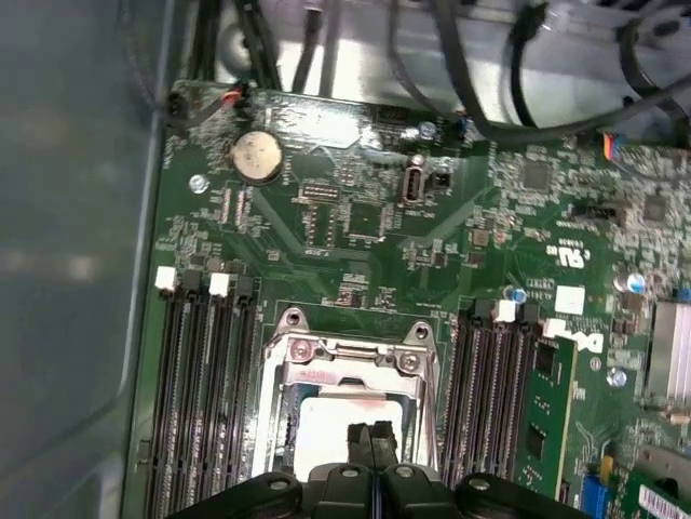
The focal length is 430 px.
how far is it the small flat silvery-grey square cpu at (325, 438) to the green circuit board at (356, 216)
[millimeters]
93 millimeters
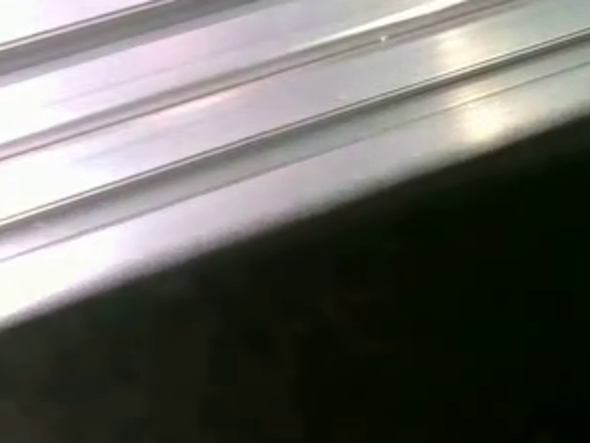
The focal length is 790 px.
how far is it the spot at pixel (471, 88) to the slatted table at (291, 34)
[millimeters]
47 millimeters
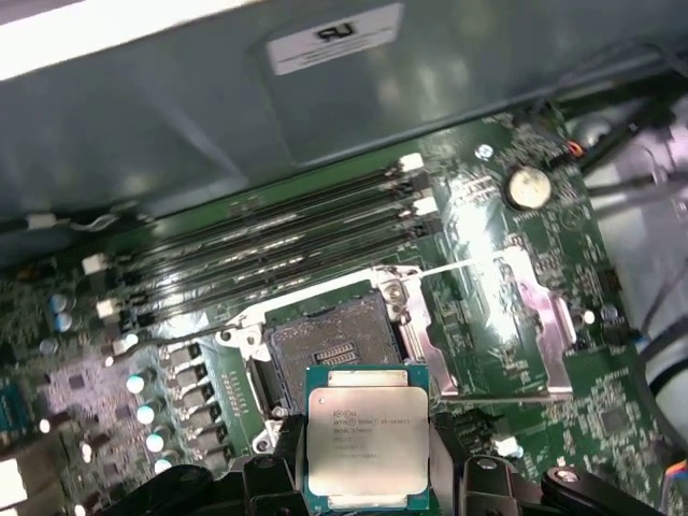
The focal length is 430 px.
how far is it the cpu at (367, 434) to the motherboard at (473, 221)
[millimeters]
113 millimeters
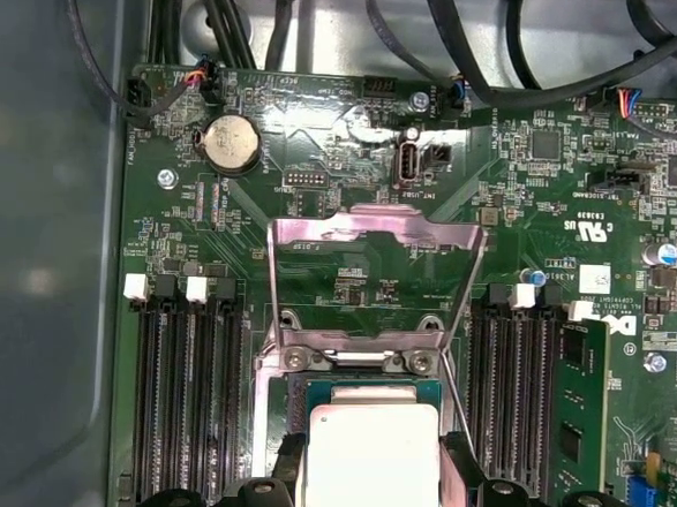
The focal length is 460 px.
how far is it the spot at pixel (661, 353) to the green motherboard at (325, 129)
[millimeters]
162 millimeters
